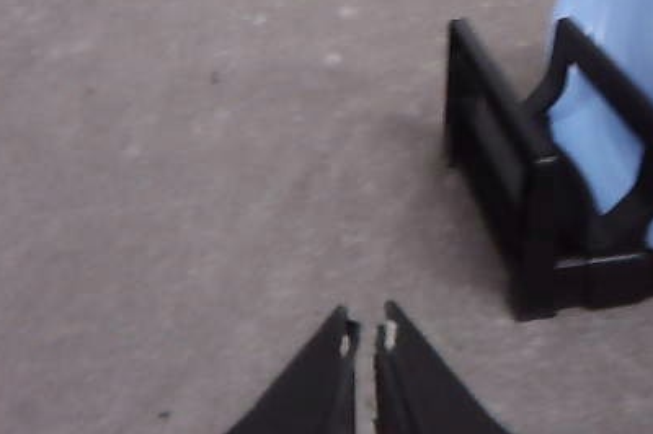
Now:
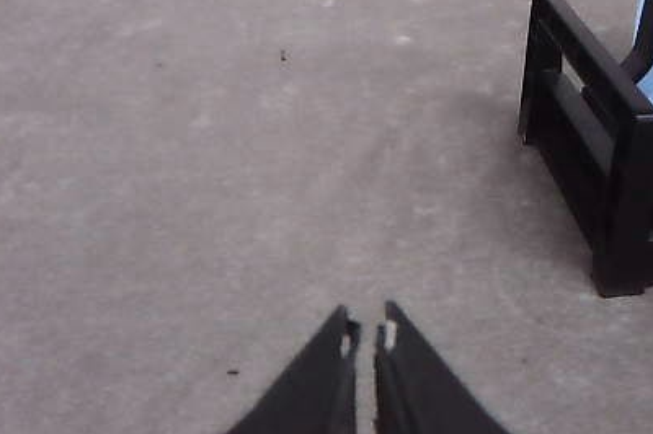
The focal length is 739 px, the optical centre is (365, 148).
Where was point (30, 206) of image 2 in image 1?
out of view
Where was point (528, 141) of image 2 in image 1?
[451, 163]
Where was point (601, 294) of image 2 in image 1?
[517, 318]
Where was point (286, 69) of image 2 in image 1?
[217, 93]
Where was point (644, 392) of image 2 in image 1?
[552, 414]
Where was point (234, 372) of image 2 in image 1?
[165, 415]
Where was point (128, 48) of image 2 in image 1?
[57, 73]
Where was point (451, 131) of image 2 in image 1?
[379, 155]
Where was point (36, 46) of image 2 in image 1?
out of view
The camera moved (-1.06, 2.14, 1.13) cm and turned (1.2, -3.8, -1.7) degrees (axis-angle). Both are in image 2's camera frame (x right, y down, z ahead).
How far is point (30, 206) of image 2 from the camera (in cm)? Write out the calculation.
Match in image 1: out of view, so can't triangulate
Depth by eye ≈ 33.9 cm
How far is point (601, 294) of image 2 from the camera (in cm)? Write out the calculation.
Match in image 1: (517, 318)
Lens distortion: small
With the camera's turn undone = (517, 318) rotated by (-1.2, 3.8, 1.7) degrees = (564, 343)
Shift in y = 343 - 294 = 49 px
Pixels from centre = 343 - 148 = 195 px
Depth = (focal length * move down - pixels from centre * move ahead) / shift = (739 * 2.14 - 195 * 1.13) / 49 = (1581.46 - 220.35) / 49 = 1361.11 / 49 = 27.8 cm
